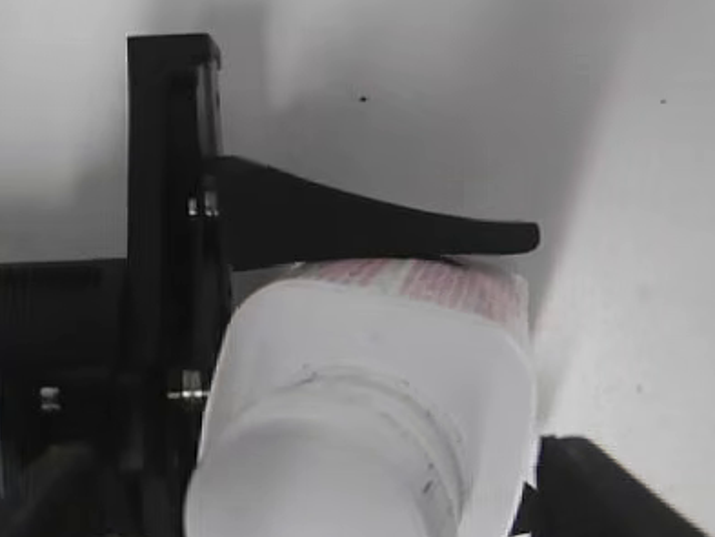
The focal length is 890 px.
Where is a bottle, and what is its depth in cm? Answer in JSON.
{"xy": [368, 443], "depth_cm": 12.6}
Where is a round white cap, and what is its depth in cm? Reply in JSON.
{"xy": [319, 517], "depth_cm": 12.8}
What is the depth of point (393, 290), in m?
0.156
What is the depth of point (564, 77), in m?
0.226
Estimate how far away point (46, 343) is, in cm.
17.2
